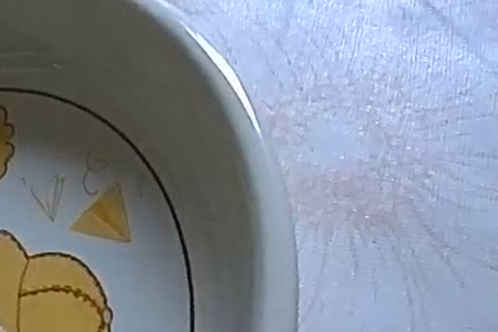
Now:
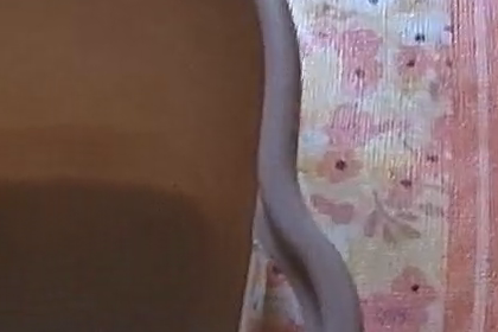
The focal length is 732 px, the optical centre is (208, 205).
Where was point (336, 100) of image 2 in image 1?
out of view
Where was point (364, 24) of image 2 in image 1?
out of view
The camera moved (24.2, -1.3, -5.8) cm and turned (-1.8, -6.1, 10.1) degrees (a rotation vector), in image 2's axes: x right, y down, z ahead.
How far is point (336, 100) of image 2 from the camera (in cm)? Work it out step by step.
In image 1: out of view, so can't triangulate
Estimated depth ≈ 16.2 cm
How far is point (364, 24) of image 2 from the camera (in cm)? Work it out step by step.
In image 1: out of view, so can't triangulate
Estimated depth ≈ 16.7 cm
